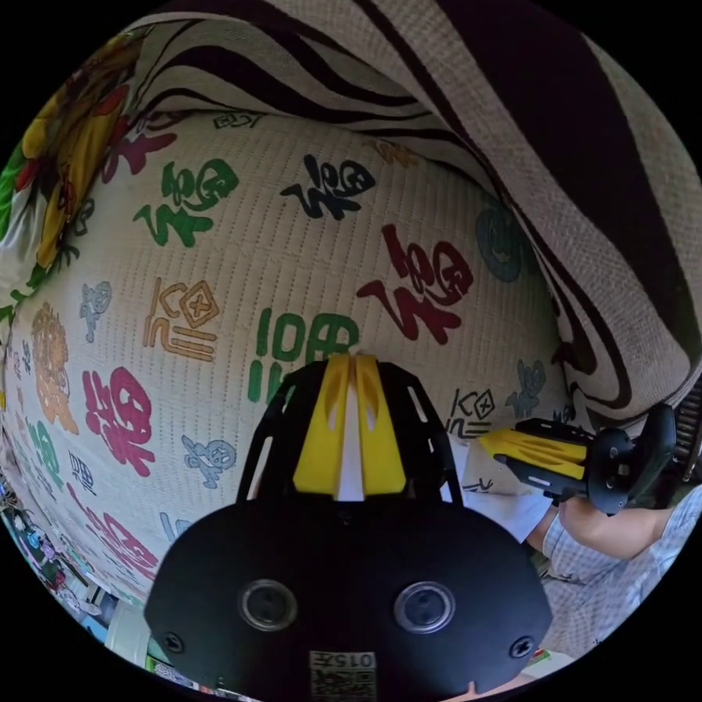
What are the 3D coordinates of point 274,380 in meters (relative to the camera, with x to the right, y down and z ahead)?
(-0.059, 0.023, 0.163)

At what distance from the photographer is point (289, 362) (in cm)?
16.5

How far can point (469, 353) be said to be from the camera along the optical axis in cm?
19.5

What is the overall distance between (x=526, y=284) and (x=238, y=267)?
11.92 inches

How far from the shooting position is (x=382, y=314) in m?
0.177

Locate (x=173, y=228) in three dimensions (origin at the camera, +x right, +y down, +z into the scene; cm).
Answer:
(-15.3, -10.6, 13.6)

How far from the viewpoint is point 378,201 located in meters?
0.170

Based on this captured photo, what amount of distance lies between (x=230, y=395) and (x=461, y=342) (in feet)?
0.676

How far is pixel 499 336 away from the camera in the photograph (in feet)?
0.663

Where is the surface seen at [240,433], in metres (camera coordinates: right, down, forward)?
(-0.090, 0.067, 0.160)

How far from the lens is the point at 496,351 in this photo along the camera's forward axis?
203 mm

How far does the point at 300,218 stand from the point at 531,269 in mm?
269

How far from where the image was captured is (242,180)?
144 mm

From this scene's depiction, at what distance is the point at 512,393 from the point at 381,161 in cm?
28.5

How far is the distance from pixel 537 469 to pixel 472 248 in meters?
0.216

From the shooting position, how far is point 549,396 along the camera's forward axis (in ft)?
0.753

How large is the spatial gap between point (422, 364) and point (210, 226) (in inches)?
8.48

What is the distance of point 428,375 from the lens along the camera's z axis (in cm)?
18.8

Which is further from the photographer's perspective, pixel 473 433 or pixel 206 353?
pixel 473 433
